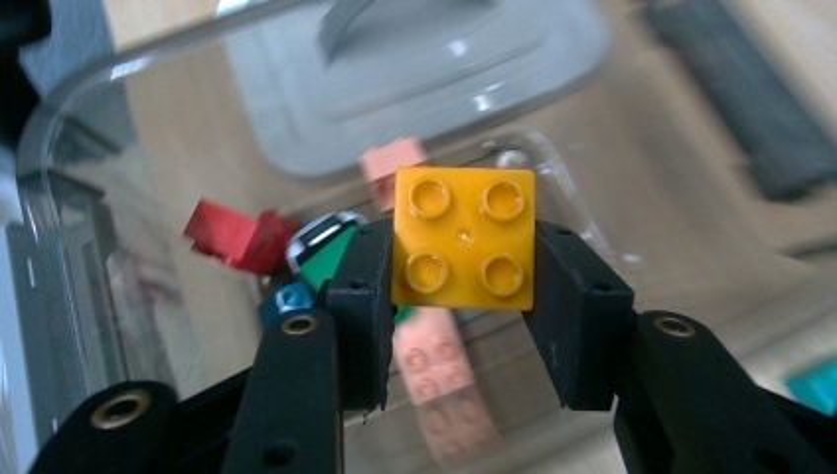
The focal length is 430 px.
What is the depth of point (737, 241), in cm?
25.4
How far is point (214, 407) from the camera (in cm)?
6.5
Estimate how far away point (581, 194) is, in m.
0.263
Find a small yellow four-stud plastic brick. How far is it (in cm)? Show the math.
Position in the image: (462, 241)
Endpoints: (462, 307), (466, 169)
Size in the image = sqrt((466 - 462)^2 + (307 - 169)^2) = 138 px
Real size: about 3.3 cm
Depth = focal length * real size / size in the image = 430 * 3.3 / 138 = 10.3 cm
